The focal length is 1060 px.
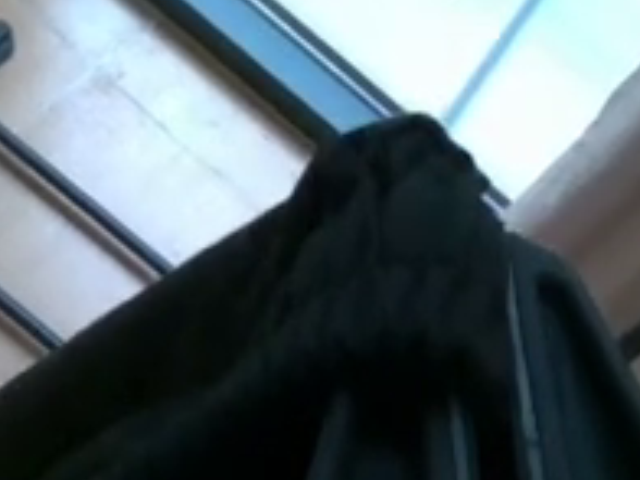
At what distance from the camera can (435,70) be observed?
1.421m

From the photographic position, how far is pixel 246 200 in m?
1.408

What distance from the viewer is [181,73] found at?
146.1cm

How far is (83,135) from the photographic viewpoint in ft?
4.524

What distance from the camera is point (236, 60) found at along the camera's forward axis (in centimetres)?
146.4

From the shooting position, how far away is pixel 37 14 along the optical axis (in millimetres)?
1437

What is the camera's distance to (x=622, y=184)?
0.865m

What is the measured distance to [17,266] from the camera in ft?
4.197

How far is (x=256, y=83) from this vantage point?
1.469 metres
